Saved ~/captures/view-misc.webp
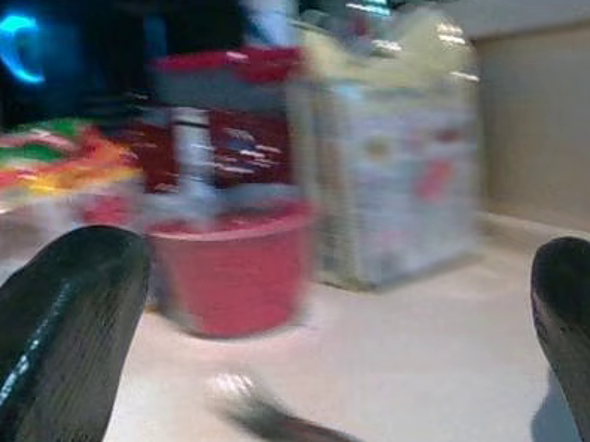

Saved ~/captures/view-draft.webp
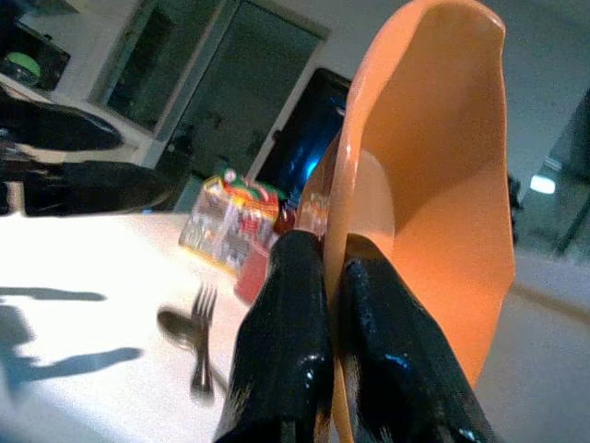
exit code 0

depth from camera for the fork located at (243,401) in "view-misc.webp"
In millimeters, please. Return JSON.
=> {"value_mm": 336}
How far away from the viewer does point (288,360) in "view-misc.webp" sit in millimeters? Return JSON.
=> {"value_mm": 386}
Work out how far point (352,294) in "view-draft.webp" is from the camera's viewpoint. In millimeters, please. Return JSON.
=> {"value_mm": 68}
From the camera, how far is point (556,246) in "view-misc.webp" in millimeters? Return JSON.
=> {"value_mm": 95}
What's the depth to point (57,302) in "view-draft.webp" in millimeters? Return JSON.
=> {"value_mm": 288}
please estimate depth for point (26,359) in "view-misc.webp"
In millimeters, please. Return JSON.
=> {"value_mm": 63}
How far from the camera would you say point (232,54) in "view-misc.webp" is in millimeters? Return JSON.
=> {"value_mm": 572}
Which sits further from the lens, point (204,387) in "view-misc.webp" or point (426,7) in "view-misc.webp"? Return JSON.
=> {"value": "point (426,7) in \"view-misc.webp\""}
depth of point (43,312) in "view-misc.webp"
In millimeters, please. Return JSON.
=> {"value_mm": 69}
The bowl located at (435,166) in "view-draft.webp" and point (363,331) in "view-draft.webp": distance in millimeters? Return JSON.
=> {"value_mm": 132}
